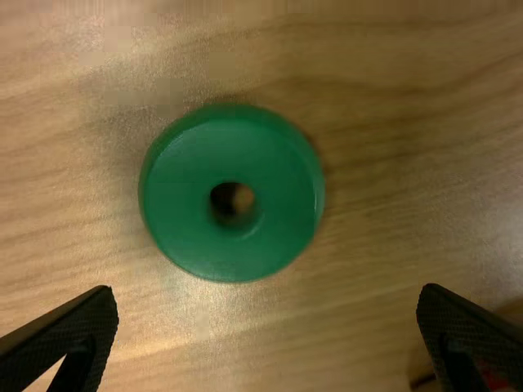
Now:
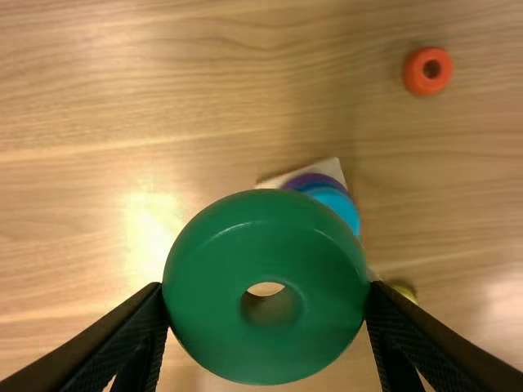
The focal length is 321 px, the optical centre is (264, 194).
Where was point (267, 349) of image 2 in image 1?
moved
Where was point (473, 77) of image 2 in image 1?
out of view
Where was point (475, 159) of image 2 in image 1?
out of view
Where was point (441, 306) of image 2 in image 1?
out of view
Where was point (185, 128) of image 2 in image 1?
[240, 309]
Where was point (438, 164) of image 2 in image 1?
out of view
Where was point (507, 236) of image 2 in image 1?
out of view
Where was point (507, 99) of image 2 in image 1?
out of view
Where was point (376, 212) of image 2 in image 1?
out of view
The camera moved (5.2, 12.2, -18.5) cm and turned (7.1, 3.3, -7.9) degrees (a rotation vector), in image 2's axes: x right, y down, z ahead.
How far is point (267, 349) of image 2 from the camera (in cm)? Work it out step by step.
Match in image 1: it moved, so can't triangulate
Depth ~ 8.6 cm
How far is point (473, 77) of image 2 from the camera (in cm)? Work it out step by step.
Match in image 1: out of view, so can't triangulate
Depth ~ 31.5 cm
